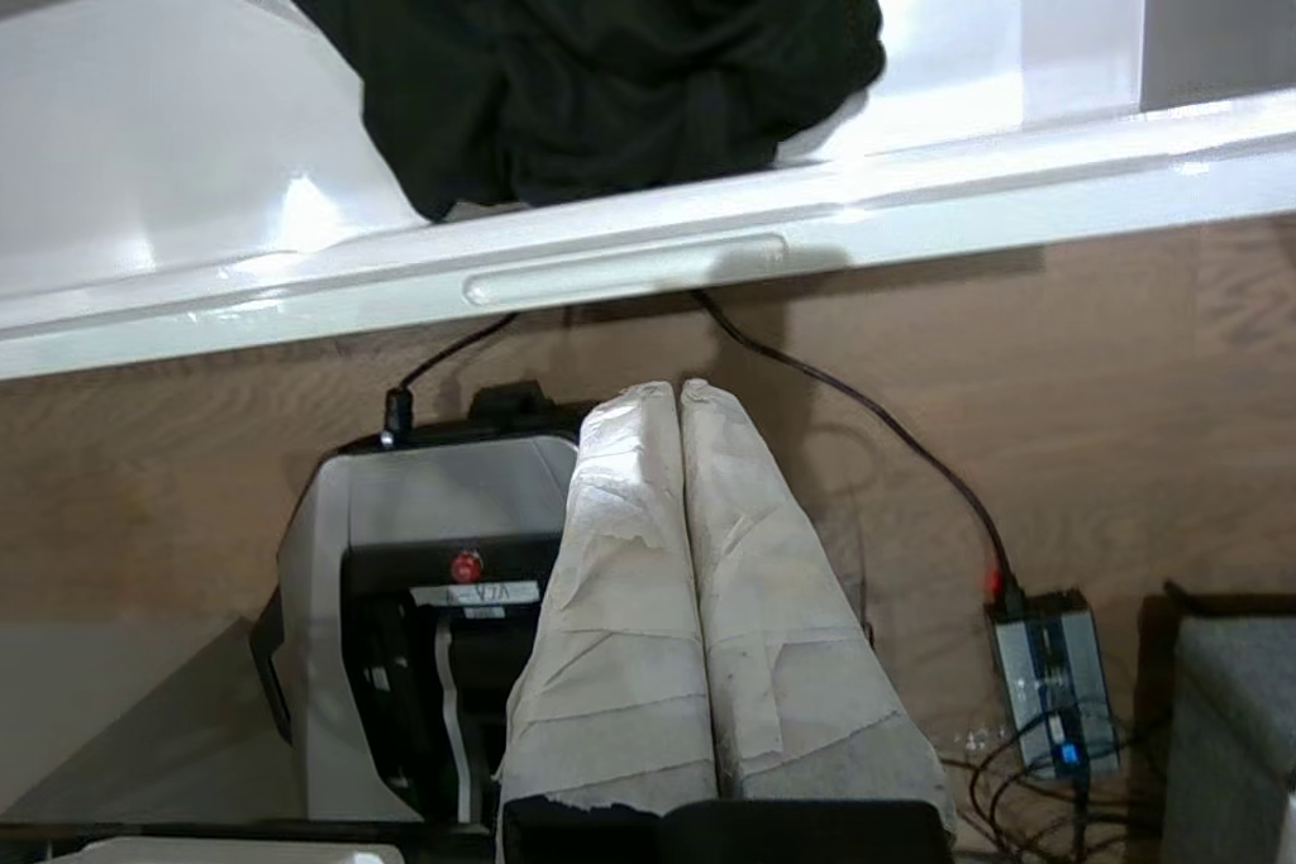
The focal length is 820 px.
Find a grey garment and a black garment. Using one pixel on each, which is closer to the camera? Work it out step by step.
Grey garment: pixel (1290, 685), depth ~ 65.2 cm
Black garment: pixel (542, 99), depth ~ 36.5 cm
Depths: 36.5 < 65.2
Answer: black garment
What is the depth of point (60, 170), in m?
0.550
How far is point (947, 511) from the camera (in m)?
0.871
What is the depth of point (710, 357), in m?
0.879
